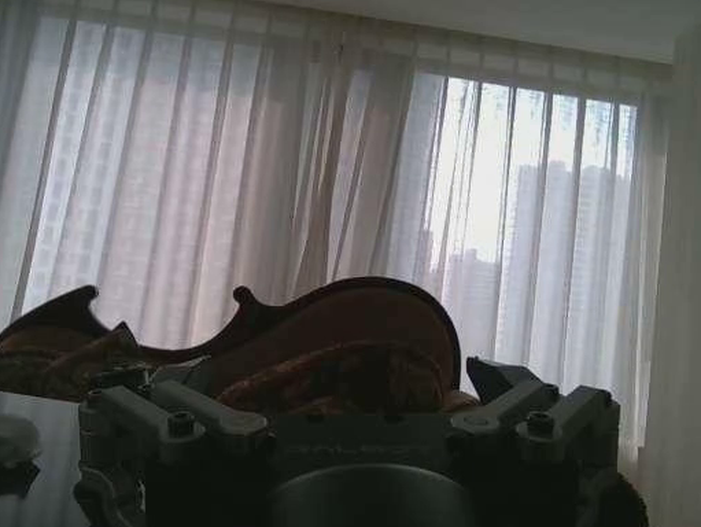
Input: Where along the depth axis is the spot at pixel [430, 40], counting from the camera? Tell me briefly.
Output: Roughly 8.8 feet.
Input: Estimate depth: the spot at pixel [630, 132]. Tell me briefly.
Output: Around 9.0 feet.
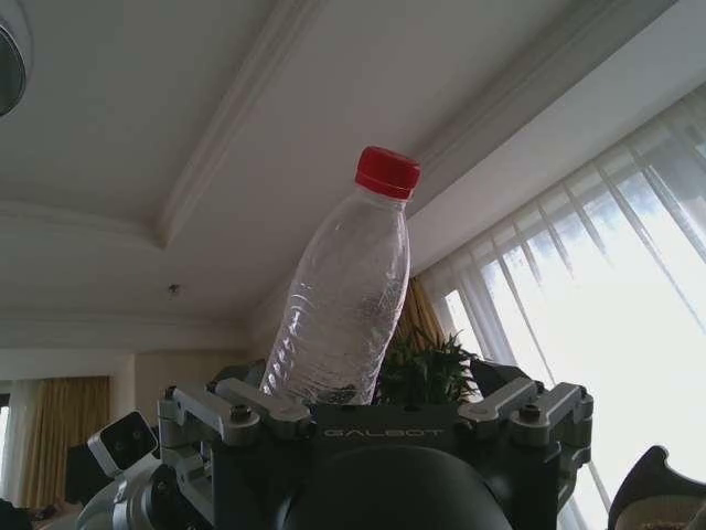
Input: Where along the depth axis is the spot at pixel [552, 75], counting from the camera? Tell me briefly.
Output: Roughly 5.9 feet.
Input: Estimate depth: the spot at pixel [20, 183]. Tell me briefly.
Output: Around 6.3 feet.
